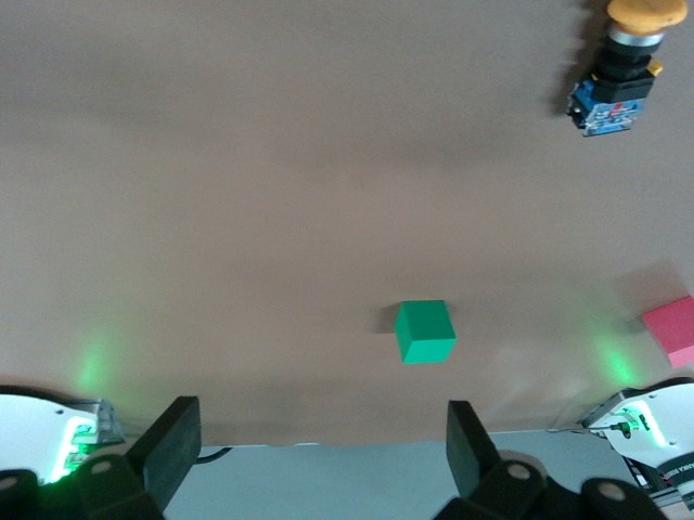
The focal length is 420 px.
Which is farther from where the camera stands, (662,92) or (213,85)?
(662,92)

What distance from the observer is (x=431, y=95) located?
0.280 m

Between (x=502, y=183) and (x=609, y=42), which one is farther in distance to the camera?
(x=502, y=183)

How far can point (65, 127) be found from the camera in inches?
10.41

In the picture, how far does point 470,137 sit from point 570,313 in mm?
326

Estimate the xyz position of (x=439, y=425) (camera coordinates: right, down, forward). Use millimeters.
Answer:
(165, 296, 772)

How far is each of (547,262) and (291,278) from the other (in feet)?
0.868

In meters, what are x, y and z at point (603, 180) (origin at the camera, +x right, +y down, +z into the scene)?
(0.217, -0.072, 0.358)

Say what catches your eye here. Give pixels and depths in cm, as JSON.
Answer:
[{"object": "button", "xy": [620, 70], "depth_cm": 25.5}]

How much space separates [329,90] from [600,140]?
21.7cm

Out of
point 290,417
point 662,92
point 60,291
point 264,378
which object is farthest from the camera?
point 290,417

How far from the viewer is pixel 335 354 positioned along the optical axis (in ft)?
1.734

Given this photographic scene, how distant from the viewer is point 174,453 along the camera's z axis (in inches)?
5.05

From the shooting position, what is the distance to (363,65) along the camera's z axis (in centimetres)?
25.9

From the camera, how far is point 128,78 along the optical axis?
0.247m

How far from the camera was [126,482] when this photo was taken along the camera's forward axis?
0.319 feet

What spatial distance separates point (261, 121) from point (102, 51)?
9.5 centimetres

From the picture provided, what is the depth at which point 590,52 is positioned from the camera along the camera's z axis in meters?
0.271
